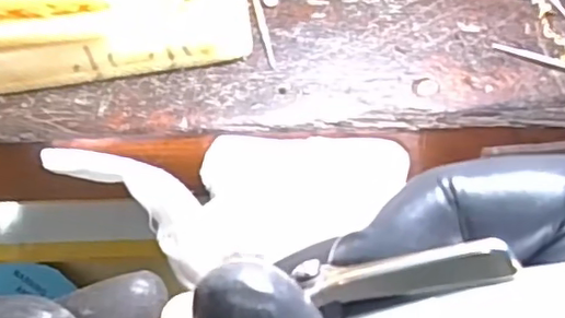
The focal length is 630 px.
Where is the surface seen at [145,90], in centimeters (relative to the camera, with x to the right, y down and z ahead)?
(-4.1, -2.1, 18.6)

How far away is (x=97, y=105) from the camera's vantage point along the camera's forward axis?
18.5 cm

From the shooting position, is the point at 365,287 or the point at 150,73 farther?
the point at 150,73

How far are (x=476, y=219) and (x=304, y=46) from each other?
0.338ft

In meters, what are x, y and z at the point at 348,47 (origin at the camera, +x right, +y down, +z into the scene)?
(0.020, -0.034, 0.190)

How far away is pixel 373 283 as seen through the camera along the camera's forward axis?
0.101 metres

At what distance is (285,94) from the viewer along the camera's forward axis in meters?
0.184

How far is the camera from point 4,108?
186 millimetres

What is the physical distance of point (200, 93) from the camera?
185 mm

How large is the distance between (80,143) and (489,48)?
4.89 inches

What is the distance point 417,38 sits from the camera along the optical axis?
0.190 metres

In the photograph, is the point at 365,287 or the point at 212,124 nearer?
the point at 365,287

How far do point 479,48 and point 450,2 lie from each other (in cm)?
1.9

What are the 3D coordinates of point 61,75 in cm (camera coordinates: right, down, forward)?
(-6.6, -2.5, 18.4)

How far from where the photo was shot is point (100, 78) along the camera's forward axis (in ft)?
0.613

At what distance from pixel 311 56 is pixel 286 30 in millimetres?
13

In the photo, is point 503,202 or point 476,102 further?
point 476,102

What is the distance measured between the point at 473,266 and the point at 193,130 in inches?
4.10

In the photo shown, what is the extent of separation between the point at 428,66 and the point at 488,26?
0.024 m

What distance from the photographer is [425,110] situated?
179mm

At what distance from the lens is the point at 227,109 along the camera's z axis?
0.595 feet
